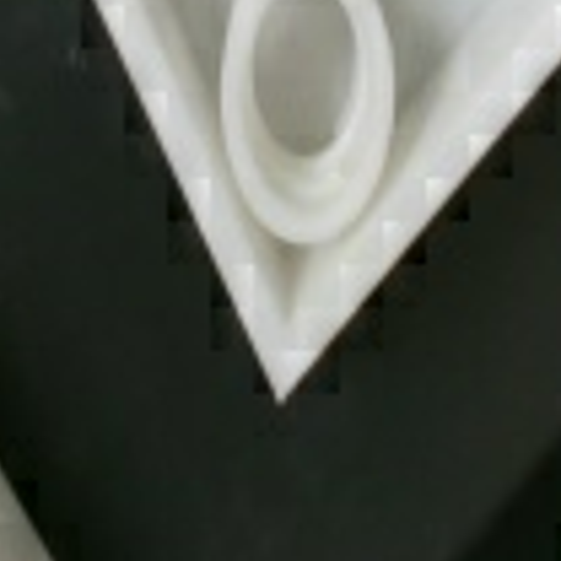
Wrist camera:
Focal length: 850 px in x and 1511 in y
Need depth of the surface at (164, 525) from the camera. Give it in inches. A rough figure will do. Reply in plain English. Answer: The range from the camera to the surface at (164, 525) is 8 in.
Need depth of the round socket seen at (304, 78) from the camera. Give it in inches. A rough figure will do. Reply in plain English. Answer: The range from the camera to the round socket seen at (304, 78) is 7 in.
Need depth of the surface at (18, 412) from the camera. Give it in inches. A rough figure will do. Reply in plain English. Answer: The range from the camera to the surface at (18, 412) is 8 in.
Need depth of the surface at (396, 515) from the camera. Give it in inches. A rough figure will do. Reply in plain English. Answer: The range from the camera to the surface at (396, 515) is 8 in.
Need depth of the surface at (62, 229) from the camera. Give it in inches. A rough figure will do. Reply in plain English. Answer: The range from the camera to the surface at (62, 229) is 8 in.
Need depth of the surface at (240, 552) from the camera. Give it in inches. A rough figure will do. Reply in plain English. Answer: The range from the camera to the surface at (240, 552) is 8 in.
